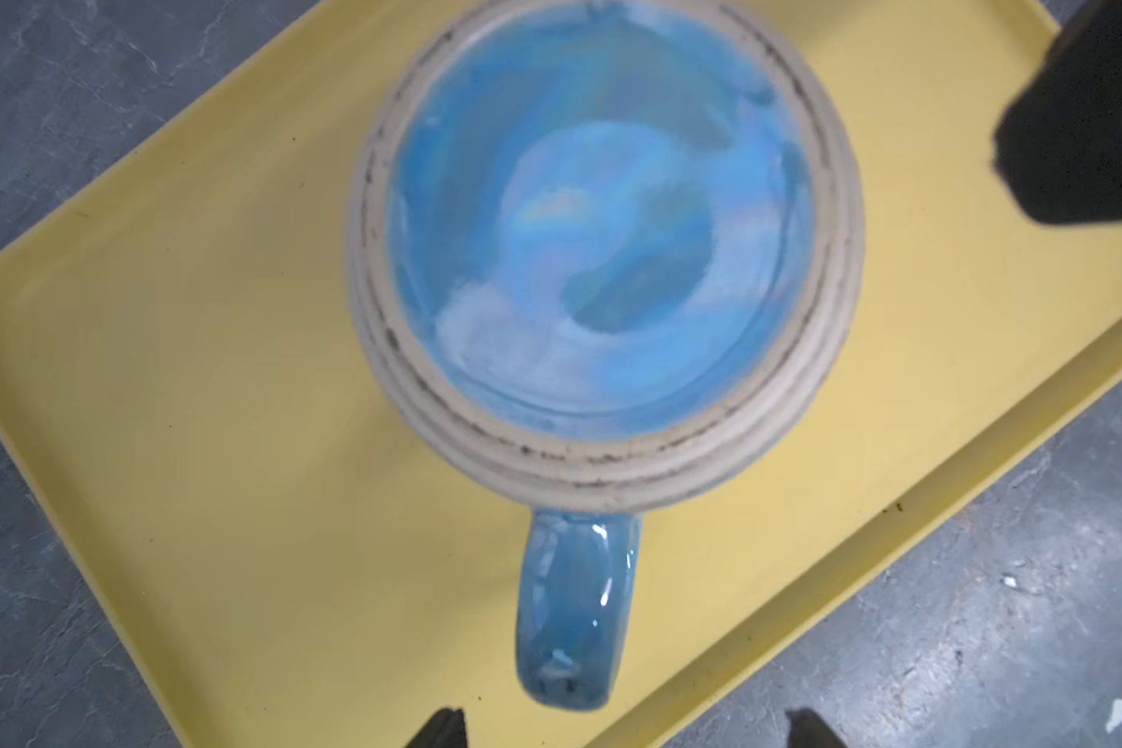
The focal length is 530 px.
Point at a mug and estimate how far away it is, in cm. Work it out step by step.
Pixel: (603, 251)
Opposite edges: (360, 164), (772, 445)
Apparent size = √((772 - 360)² + (445 - 164)²) = 499 px
Real size ≈ 7.5 cm
Distance = focal length · real size / apparent size = 530 · 7.5 / 499 = 8.0 cm
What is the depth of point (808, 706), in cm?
18.5
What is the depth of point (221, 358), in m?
0.20
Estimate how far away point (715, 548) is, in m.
0.19
